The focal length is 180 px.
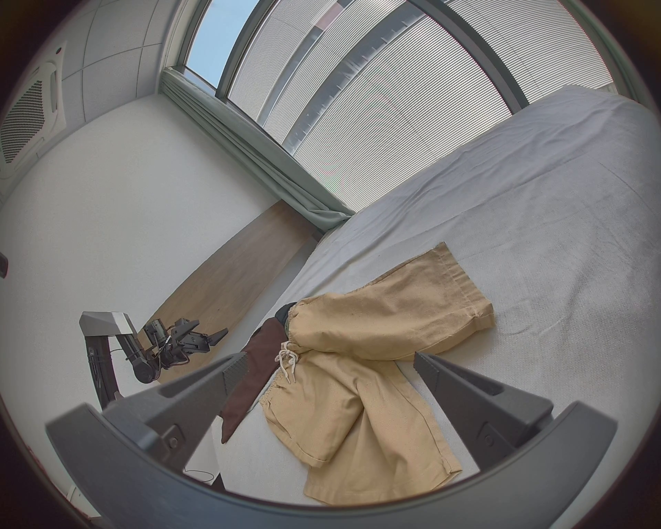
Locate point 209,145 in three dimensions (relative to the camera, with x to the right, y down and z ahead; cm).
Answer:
(-102.4, -102.0, 116.4)

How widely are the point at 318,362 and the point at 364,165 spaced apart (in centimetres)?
116.6

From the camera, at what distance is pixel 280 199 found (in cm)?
139.8

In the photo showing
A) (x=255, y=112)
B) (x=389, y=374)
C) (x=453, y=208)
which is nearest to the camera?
(x=389, y=374)

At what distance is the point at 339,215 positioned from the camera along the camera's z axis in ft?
4.139

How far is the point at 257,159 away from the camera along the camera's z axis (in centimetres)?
115.2

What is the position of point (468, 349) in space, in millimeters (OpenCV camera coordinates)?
(162, 98, 164)

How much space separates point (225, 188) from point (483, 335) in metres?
1.535

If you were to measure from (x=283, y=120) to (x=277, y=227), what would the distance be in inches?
31.75

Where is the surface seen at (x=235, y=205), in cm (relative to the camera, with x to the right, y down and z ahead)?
(-68.5, -43.6, 117.3)

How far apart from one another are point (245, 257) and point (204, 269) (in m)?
0.265

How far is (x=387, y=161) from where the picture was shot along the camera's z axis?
1.008 meters

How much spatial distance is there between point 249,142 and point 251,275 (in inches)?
38.47

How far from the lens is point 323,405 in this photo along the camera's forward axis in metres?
0.235

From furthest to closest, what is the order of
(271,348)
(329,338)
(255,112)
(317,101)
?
(255,112)
(317,101)
(271,348)
(329,338)

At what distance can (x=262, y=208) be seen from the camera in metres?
1.292

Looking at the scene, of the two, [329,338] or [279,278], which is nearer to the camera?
[329,338]

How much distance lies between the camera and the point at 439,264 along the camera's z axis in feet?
0.972

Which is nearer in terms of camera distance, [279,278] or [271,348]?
[271,348]

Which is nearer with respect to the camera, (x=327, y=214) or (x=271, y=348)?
(x=271, y=348)

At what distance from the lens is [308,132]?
3.461ft

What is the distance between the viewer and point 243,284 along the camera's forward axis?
1.019 metres

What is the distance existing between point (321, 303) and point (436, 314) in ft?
1.016
